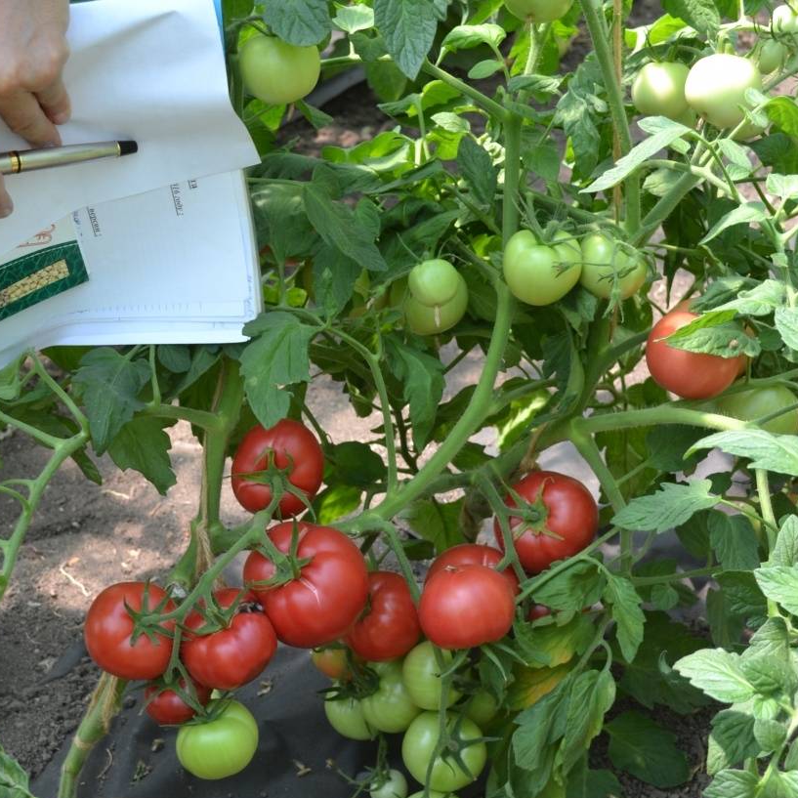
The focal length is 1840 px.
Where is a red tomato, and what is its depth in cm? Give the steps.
Location: (311, 584)
Endpoints: (295, 523), (325, 644)
Size in pixels = √((325 - 295)² + (644 - 523)²) = 125 px
Actual size ≈ 8.2 cm
Distance = focal length × actual size / size in pixels = 1840 × 8.2 / 125 = 120.7 cm
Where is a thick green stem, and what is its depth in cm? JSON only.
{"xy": [86, 743], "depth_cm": 135.4}
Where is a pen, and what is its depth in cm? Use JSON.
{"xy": [32, 160], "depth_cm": 114.6}
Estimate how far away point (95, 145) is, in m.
1.178
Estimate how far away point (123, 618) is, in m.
1.217
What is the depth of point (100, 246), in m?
1.244
